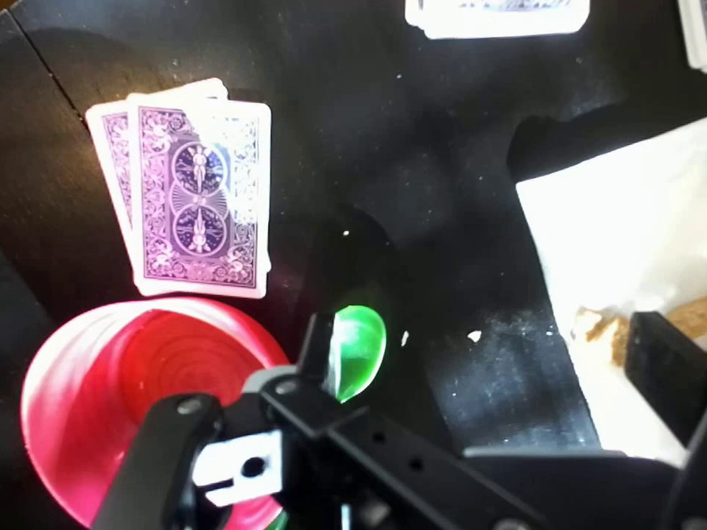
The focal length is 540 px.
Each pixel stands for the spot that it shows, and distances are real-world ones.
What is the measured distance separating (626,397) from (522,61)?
16.0cm

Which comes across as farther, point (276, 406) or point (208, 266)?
point (208, 266)

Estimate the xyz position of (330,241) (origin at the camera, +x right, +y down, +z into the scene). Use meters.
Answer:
(-0.011, -0.011, 0.251)

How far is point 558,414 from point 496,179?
0.12m

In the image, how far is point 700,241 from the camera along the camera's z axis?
0.23m

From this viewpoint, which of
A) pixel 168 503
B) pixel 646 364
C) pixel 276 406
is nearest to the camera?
pixel 168 503

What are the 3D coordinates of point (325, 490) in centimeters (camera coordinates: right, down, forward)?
(-0.5, 4.1, 9.7)

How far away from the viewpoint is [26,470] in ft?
1.02

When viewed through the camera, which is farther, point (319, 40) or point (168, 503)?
point (319, 40)

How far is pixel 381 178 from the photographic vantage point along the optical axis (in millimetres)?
241

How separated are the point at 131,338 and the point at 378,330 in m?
0.12

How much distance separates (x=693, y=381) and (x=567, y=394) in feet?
0.45

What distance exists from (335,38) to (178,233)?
11.4cm

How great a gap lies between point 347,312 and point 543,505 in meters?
0.17

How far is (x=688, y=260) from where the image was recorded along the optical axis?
0.23 metres

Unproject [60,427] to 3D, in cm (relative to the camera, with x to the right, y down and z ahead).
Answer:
(-13.4, 7.5, 25.6)

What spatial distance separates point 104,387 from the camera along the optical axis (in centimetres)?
27.6

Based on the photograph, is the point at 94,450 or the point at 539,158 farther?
the point at 94,450

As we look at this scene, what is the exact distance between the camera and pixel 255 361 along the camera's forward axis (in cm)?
27.1

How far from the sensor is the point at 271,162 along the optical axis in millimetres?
247

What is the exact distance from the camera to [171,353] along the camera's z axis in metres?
0.28

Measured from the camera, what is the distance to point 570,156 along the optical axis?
227 millimetres

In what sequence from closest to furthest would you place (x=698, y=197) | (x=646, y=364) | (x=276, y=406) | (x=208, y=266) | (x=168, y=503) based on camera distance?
1. (x=168, y=503)
2. (x=276, y=406)
3. (x=646, y=364)
4. (x=698, y=197)
5. (x=208, y=266)
